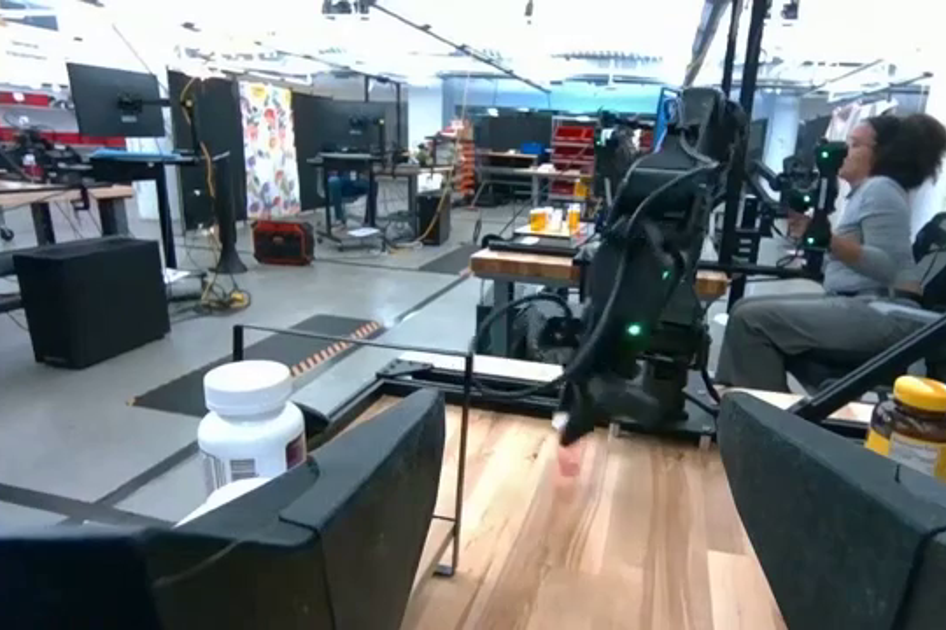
**Question:** Is the gripper currently to the right of the white cap @ (x=247, y=385), so that it must move left? (Y/N)
**Answer:** Y

**Question:** Say whether the white bottle @ (x=251, y=427) is less than 10 centimetres from the pincer tips. (Y/N)
**Answer:** N

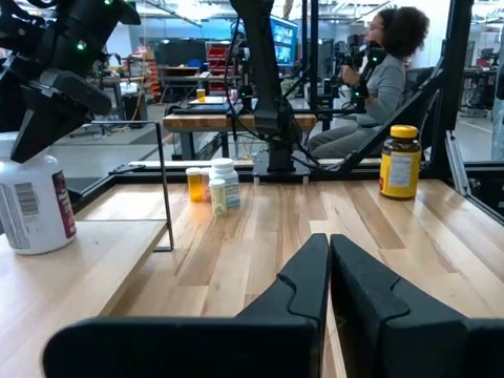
**Question:** Is the gripper currently to the right of the white cap @ (x=0, y=142), so that it must move left? (Y/N)
**Answer:** Y

**Question:** Say whether the white bottle @ (x=28, y=184) is less than 92 centimetres from the pincer tips. (Y/N)
**Answer:** Y

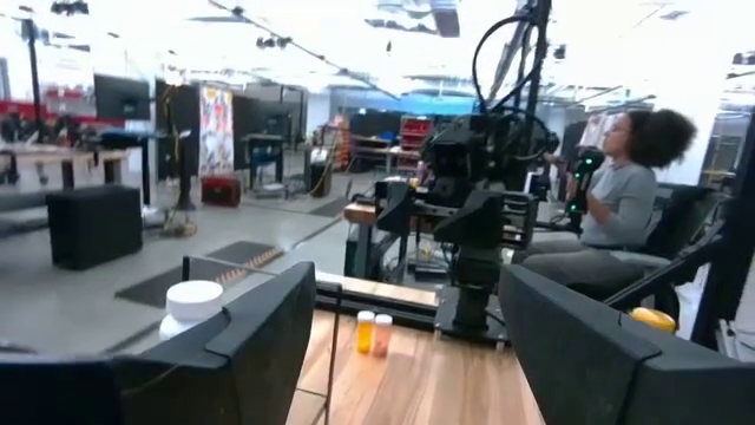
**Question:** Is the gripper currently to the right of the white cap @ (x=195, y=295), so that it must move left? (Y/N)
**Answer:** Y

